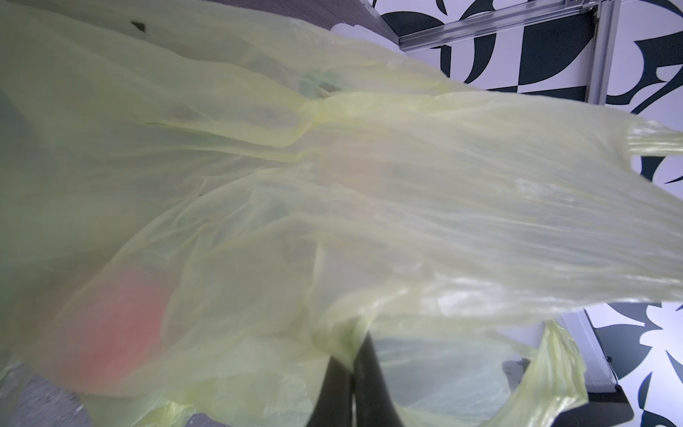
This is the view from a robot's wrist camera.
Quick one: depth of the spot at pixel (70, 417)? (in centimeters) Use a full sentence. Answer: In this image, the depth of the spot at pixel (70, 417) is roughly 15.3 cm.
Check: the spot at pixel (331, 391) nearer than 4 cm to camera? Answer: No.
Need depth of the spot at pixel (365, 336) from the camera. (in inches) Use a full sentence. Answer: The spot at pixel (365, 336) has a depth from the camera of 3.2 in.
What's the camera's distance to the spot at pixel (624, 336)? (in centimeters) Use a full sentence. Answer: The camera is separated from the spot at pixel (624, 336) by 57.7 cm.
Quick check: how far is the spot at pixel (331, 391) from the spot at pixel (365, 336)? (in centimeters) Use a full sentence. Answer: As the crow flies, the spot at pixel (331, 391) to the spot at pixel (365, 336) is 2.1 cm.
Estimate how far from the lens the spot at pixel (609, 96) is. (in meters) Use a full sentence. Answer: The z-distance from the camera to the spot at pixel (609, 96) is 0.512 m.
